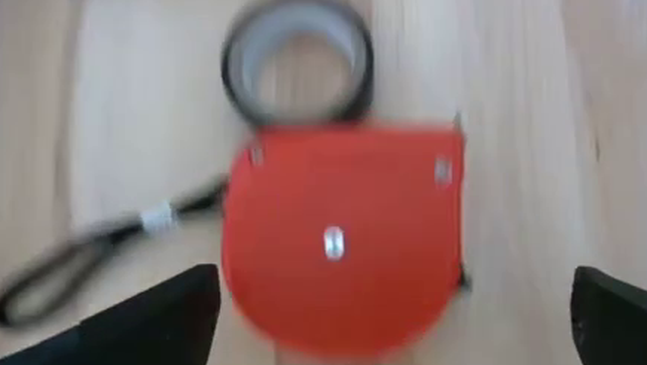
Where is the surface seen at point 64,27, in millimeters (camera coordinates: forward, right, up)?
(161, -82, 49)

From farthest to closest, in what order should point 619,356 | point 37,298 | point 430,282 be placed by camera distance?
point 37,298
point 430,282
point 619,356

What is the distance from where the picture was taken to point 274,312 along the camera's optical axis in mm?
113

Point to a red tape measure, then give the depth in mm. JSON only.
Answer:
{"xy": [339, 239], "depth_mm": 115}

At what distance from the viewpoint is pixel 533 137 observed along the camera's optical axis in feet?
0.448

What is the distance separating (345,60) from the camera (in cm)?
14.8

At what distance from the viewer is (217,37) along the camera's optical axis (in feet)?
0.508

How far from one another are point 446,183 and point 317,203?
0.032m

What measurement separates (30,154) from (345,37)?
0.102m

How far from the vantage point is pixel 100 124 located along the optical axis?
15.2 cm

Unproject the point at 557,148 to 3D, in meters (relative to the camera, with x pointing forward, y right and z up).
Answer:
(0.135, 0.067, 0.010)

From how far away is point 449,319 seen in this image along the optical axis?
0.127 metres

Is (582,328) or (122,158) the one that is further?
(122,158)

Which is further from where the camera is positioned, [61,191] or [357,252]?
[61,191]

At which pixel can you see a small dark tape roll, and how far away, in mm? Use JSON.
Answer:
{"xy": [299, 69], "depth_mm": 149}

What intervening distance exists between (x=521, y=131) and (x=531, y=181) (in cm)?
1.5

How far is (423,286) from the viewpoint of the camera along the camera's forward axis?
0.362 ft

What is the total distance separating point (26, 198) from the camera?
0.488 feet
